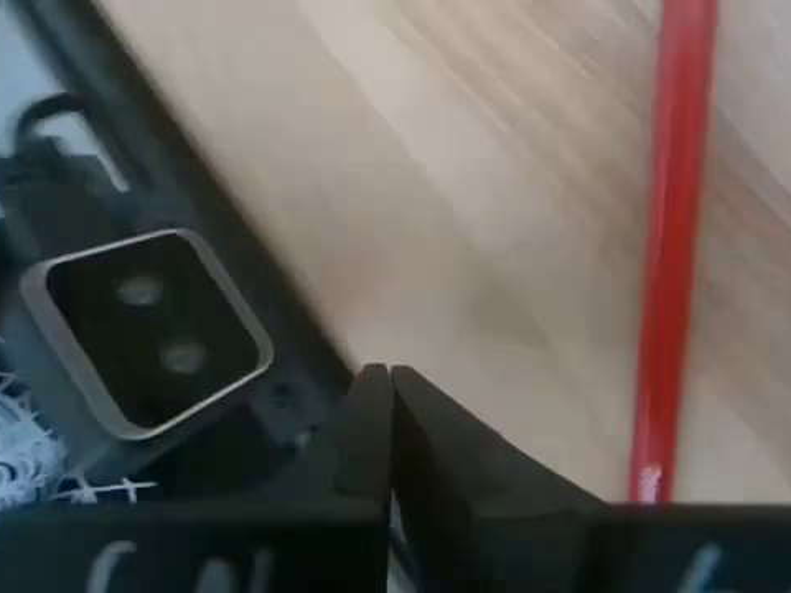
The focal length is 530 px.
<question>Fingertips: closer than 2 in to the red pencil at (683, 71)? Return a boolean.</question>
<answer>false</answer>
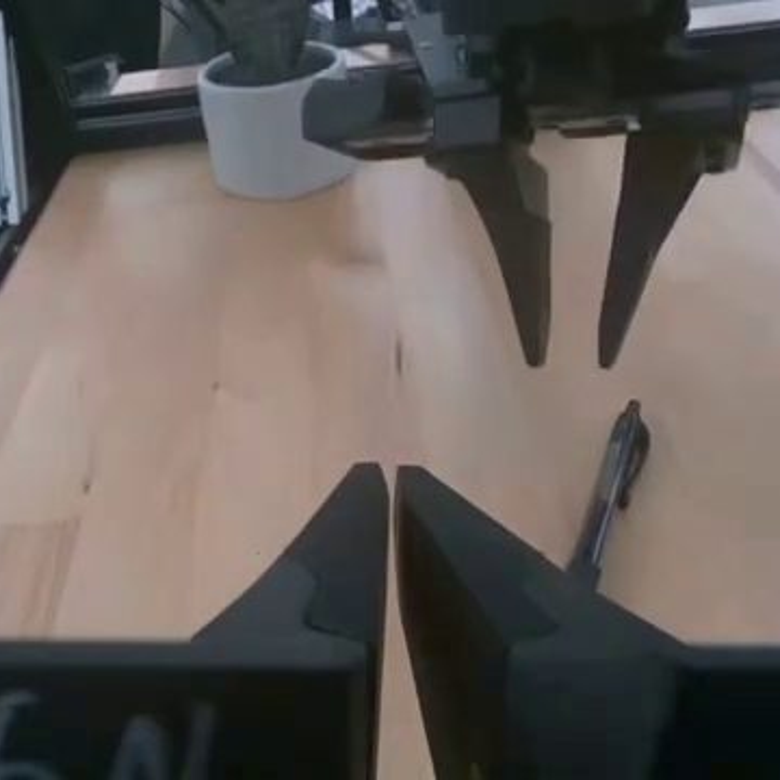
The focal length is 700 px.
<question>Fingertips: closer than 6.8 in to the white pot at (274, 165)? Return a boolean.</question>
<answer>false</answer>
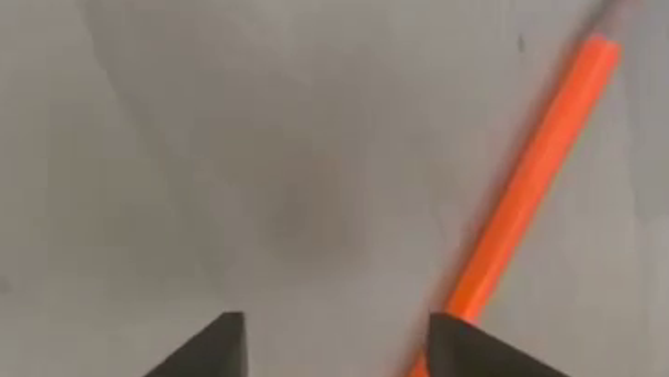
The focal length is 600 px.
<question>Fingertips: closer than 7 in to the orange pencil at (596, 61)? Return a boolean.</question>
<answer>true</answer>
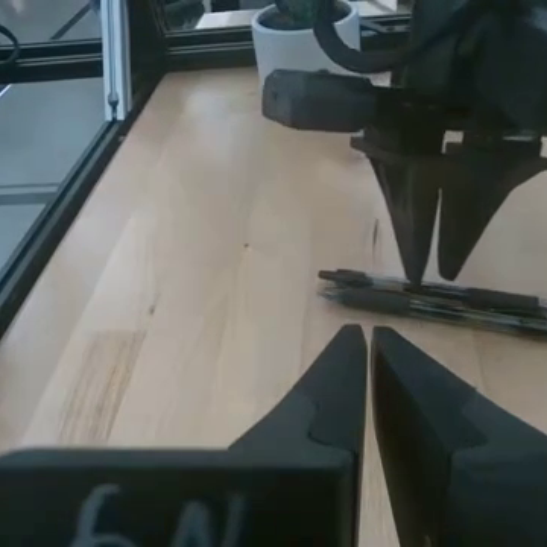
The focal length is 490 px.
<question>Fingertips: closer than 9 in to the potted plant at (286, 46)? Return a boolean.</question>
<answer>false</answer>
